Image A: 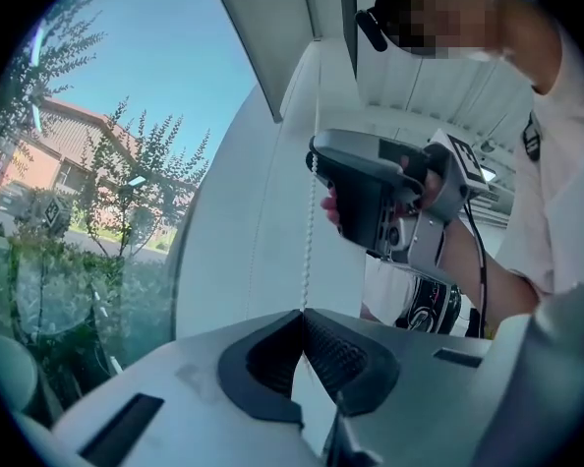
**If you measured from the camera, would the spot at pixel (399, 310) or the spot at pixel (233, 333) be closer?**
The spot at pixel (233, 333).

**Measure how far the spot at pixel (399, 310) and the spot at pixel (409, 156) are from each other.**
My estimate is 66.4 cm.

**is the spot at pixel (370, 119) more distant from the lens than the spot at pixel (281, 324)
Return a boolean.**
true

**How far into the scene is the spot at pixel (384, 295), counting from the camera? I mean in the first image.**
It's roughly 53.8 cm from the lens.

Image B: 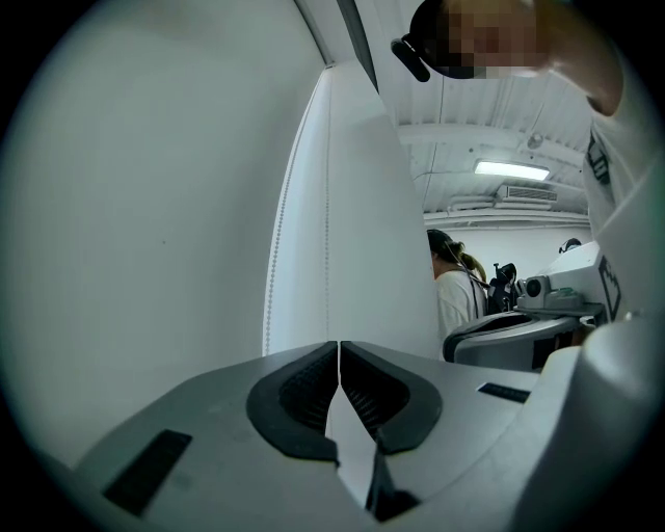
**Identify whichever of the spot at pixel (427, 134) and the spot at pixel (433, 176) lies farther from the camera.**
The spot at pixel (433, 176), it's more distant.

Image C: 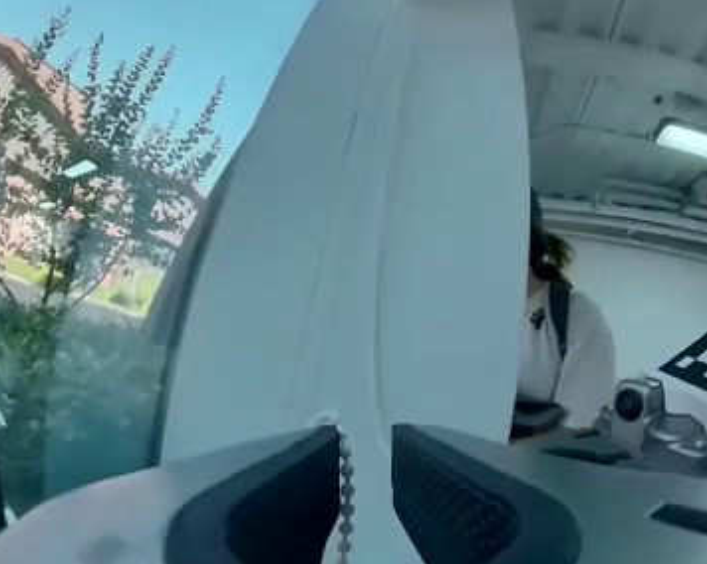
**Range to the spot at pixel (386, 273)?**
29.5 cm.

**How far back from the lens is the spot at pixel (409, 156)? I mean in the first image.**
It's 9.5 cm away.

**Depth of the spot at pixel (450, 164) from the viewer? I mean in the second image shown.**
132.2 cm or so.

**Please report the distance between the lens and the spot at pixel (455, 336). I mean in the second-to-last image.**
Depth: 8.5 cm.

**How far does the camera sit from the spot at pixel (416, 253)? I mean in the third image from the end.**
I'd say 9.8 cm.

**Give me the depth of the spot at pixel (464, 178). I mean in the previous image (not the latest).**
Its depth is about 143.9 cm.

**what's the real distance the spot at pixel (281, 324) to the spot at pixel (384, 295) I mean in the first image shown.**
Straight line: 64.5 cm.

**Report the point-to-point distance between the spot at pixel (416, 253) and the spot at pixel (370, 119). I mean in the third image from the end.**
Straight line: 155.0 cm.

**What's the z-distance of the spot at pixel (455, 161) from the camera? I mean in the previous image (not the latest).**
Looks like 126.4 cm.

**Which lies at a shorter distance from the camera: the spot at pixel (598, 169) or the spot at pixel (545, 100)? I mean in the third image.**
The closer one is the spot at pixel (545, 100).

